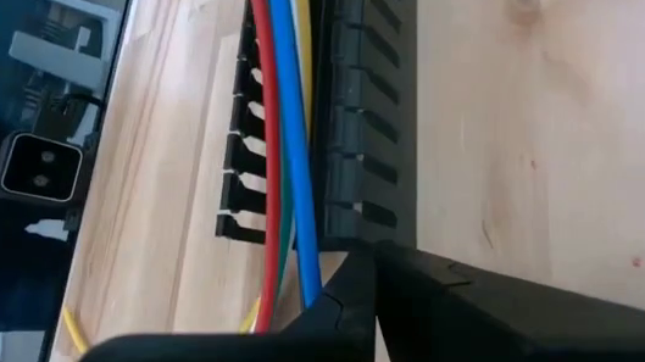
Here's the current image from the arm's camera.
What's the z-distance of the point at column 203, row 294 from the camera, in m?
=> I'd estimate 0.202 metres.
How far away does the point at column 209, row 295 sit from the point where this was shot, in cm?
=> About 19.9 centimetres from the camera.
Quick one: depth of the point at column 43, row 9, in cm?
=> That's 128.5 centimetres.
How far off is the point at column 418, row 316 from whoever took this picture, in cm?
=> Close to 7.1 centimetres.
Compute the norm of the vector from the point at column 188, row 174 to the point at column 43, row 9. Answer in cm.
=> Looks like 143.4 centimetres.
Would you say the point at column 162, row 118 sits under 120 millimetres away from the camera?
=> No
